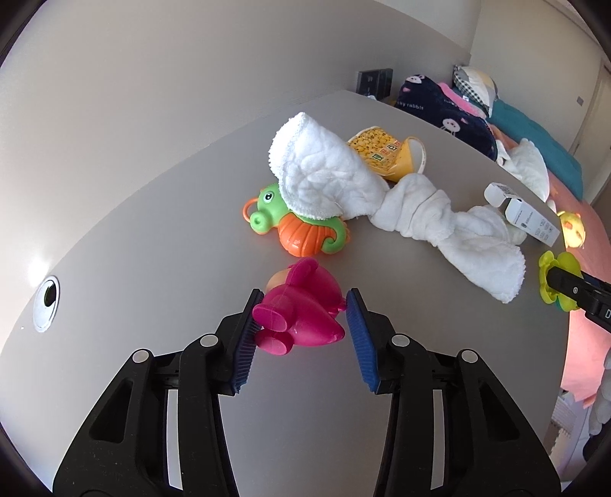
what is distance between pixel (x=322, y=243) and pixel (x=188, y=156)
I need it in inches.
Around 7.9in.
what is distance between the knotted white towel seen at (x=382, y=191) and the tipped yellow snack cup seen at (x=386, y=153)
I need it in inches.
Around 4.1in.
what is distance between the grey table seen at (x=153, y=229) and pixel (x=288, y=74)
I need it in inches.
Around 11.0in.
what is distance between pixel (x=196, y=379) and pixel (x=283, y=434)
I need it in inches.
Around 3.4in.
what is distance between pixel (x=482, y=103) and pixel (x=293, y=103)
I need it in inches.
Around 64.9in.
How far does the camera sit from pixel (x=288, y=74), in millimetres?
It's 283mm away.
